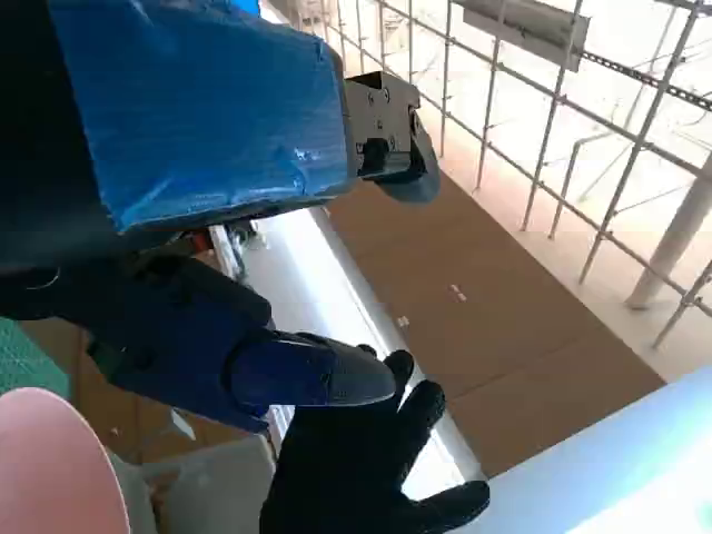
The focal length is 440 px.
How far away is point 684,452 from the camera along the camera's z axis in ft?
3.127

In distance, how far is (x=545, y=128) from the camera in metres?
2.619

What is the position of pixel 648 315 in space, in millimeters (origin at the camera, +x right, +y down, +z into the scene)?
(1495, 233, 2203)

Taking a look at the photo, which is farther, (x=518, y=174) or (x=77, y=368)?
(x=518, y=174)

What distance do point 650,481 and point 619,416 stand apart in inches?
5.46

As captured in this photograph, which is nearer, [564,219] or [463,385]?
[463,385]

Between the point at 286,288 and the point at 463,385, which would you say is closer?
the point at 463,385

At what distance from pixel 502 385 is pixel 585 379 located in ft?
1.055

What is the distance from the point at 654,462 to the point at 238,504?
46.70 inches

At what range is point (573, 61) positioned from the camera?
7.571 ft

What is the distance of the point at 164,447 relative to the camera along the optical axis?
5.362ft

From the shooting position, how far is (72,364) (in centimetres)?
210.7

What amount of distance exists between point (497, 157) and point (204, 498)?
274.8cm

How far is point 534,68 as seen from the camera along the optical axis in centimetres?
269.1

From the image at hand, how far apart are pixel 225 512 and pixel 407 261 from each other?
57.24 inches

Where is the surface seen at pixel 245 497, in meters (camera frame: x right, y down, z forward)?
(-0.358, 0.747, 1.419)

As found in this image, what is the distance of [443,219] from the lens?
253.5 centimetres

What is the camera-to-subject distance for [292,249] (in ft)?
9.786

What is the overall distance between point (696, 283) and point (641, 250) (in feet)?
1.080

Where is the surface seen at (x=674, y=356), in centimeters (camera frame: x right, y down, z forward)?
(150.9, 41.0, 203.6)

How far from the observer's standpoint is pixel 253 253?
3.038m
